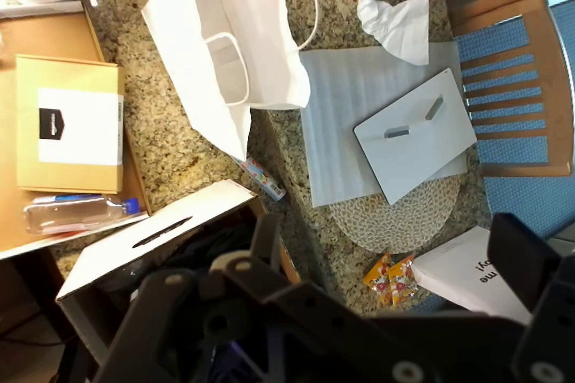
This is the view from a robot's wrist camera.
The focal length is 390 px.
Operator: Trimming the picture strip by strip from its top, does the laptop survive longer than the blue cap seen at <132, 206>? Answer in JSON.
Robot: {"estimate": "no"}
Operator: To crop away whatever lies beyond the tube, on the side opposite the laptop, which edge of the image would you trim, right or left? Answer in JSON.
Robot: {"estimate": "left"}
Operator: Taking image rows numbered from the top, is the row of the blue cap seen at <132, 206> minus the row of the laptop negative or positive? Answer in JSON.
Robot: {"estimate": "positive"}
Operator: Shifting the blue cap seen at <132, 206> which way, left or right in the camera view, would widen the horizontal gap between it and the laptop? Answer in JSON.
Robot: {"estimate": "left"}
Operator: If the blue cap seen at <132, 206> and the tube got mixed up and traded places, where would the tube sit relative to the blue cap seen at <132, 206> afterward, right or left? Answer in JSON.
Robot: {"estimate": "left"}
